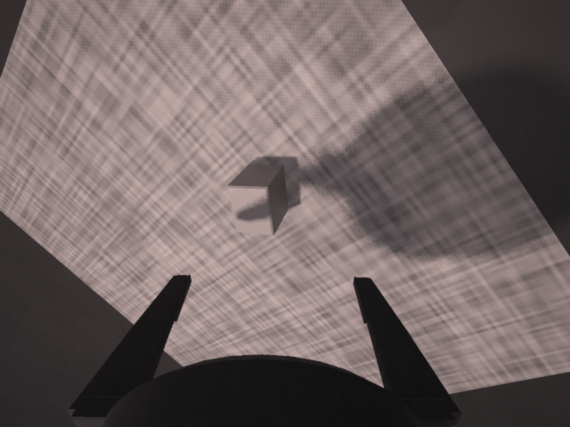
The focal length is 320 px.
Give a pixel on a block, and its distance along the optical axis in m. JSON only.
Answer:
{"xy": [258, 198], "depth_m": 0.160}

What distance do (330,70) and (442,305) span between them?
156 millimetres

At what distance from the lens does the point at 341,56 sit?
0.478 feet

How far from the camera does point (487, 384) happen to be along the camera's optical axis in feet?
0.730

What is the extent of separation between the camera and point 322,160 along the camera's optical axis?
17.3 centimetres

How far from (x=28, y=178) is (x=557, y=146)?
339 millimetres

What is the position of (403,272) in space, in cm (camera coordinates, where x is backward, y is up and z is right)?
(-19.5, -3.7, 7.3)

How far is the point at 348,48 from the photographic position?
14.3 cm

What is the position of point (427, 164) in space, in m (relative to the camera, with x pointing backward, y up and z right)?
(-0.159, 0.025, 0.072)

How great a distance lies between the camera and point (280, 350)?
0.269 metres

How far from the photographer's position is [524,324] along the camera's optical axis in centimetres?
19.0

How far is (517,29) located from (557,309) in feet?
0.496

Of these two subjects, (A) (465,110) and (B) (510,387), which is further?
(B) (510,387)

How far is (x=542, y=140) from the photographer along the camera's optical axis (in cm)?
14.1

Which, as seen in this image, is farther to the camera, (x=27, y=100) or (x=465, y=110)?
(x=27, y=100)

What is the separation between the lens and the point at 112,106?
19.3 centimetres

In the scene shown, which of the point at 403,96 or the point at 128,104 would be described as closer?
the point at 403,96

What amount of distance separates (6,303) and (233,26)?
418 mm
